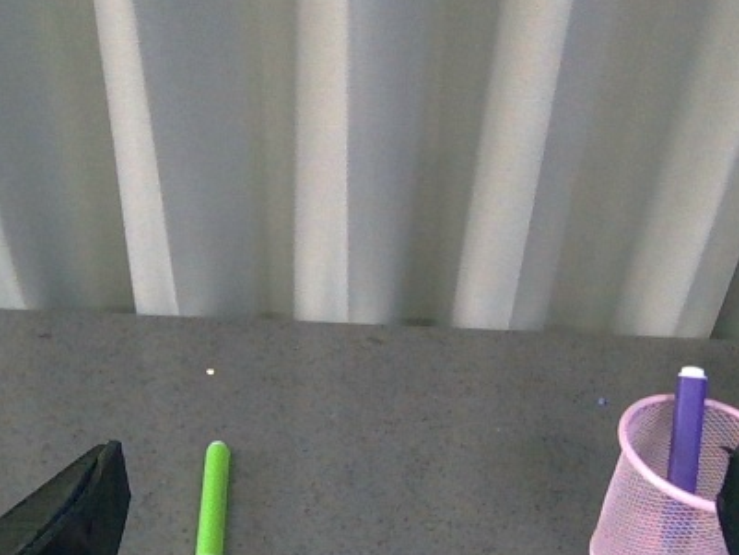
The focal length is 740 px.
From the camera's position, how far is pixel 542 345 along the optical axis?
65.0 cm

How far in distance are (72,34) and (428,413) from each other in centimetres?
40.0

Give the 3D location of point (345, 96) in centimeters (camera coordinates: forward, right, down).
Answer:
(54.9, -1.8, -13.2)

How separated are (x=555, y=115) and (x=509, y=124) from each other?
1.36 inches

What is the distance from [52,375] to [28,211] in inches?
5.99

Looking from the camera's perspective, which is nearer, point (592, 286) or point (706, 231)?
point (706, 231)

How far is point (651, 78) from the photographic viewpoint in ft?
1.939

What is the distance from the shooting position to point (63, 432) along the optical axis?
1.669ft

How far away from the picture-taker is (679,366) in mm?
634

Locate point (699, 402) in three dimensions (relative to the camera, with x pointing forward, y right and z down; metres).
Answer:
(0.405, 0.182, 0.069)

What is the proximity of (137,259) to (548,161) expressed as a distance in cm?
35.2

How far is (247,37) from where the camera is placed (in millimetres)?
578

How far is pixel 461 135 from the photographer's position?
613mm

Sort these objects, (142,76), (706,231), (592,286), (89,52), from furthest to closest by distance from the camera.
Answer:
(592,286) > (706,231) > (89,52) > (142,76)

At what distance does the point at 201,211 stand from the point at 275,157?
7.7cm

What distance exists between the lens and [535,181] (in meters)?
0.595

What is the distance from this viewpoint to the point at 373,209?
0.604 meters

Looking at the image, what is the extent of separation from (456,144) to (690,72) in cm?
18.6

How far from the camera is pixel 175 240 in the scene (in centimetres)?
61.3

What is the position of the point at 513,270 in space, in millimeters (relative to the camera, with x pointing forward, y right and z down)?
(640, 124, -6)

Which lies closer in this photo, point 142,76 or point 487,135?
point 142,76

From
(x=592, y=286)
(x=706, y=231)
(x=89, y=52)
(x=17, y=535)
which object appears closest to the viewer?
(x=17, y=535)

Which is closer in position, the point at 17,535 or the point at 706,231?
the point at 17,535
